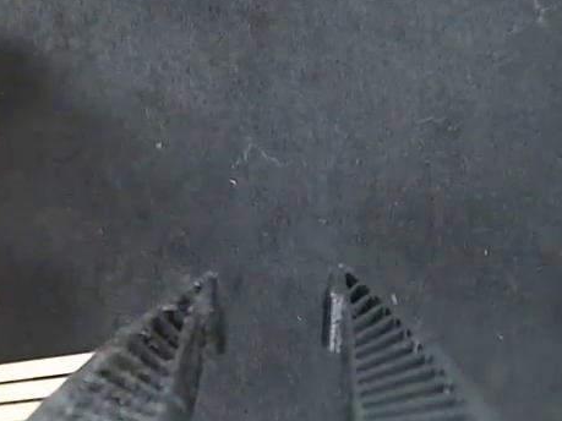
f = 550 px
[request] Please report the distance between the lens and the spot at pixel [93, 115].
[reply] Depth: 19.2 centimeters.
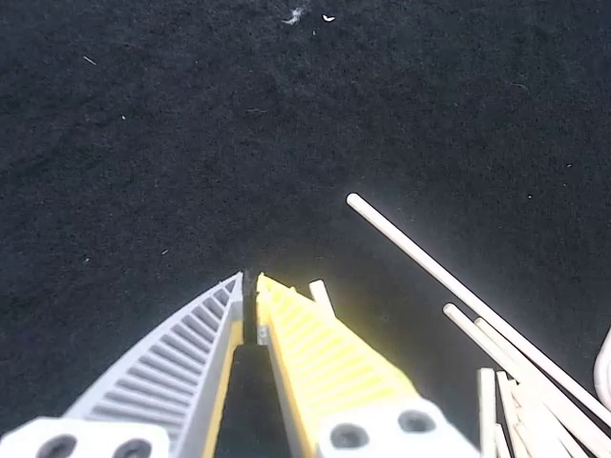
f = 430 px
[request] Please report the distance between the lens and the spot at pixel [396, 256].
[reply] Depth: 19.8 centimeters.
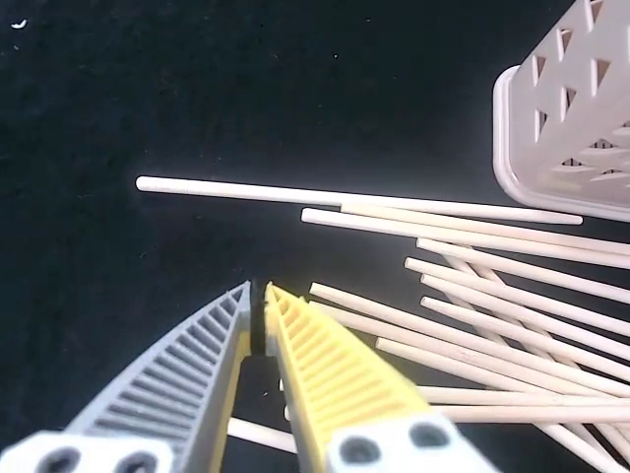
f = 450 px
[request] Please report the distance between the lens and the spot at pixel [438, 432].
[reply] Depth: 7.9 centimeters.
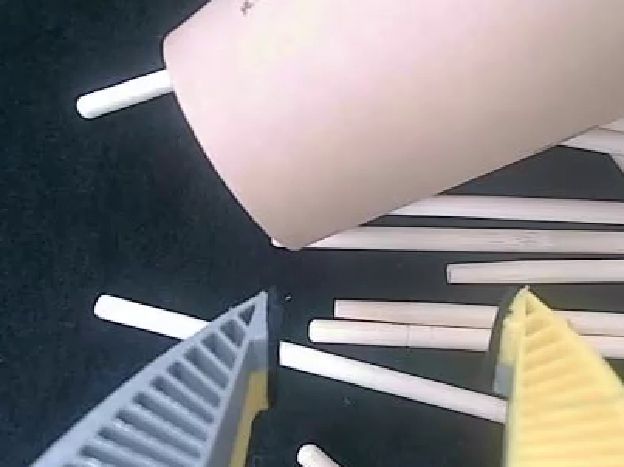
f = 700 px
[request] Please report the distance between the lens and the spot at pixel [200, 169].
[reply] Depth: 18.3 centimeters.
